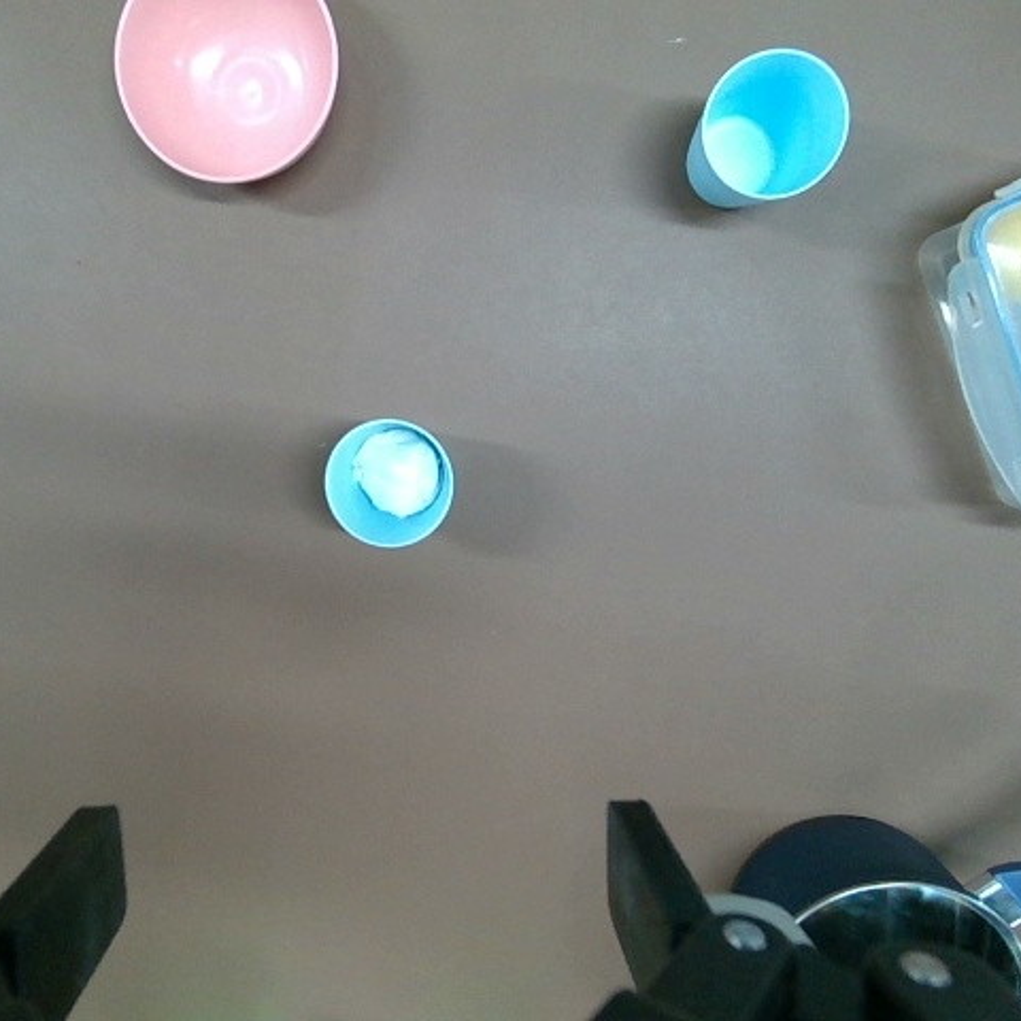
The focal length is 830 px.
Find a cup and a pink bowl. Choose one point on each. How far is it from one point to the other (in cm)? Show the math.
Cup: pixel (768, 139), depth ≈ 51.2 cm
Pink bowl: pixel (226, 84), depth ≈ 53.4 cm
Gap in the image plane ≈ 34.8 cm
Depth gap = 53.4 - 51.2 = 2.2 cm
Straight-line distance = sqrt(gap in the image plane^2 + depth gap^2) = sqrt(34.8^2 + 2.2^2) = 34.9 cm
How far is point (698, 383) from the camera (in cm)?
55.1
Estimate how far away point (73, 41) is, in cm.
54.7
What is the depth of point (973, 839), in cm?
58.9
